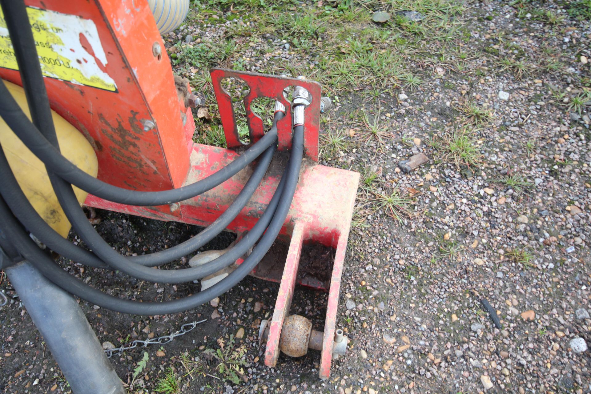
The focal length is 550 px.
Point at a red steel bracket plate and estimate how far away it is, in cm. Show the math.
Location: (276, 94)
Edge pixels: (213, 90), (318, 126)
Size in pixels = sqrt((318 - 213)^2 + (126 - 90)^2) = 111 px
Real size ≈ 21.5 cm
Depth = focal length * real size / size in pixels = 550 * 21.5 / 111 = 106.5 cm
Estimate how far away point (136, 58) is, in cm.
85.2
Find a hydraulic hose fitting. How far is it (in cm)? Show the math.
Location: (300, 104)
Edge pixels: (297, 125), (303, 87)
Size in pixels = sqrt((303 - 297)^2 + (125 - 87)^2) = 38 px
Real size ≈ 7.1 cm
Depth = focal length * real size / size in pixels = 550 * 7.1 / 38 = 102.8 cm
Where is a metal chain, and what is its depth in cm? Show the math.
Location: (155, 340)
Edge pixels: (107, 354), (206, 320)
Size in pixels = sqrt((206 - 107)^2 + (354 - 320)^2) = 105 px
Real size ≈ 22.1 cm
Depth = focal length * real size / size in pixels = 550 * 22.1 / 105 = 115.8 cm
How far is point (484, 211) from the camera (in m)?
1.374
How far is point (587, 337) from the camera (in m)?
1.174
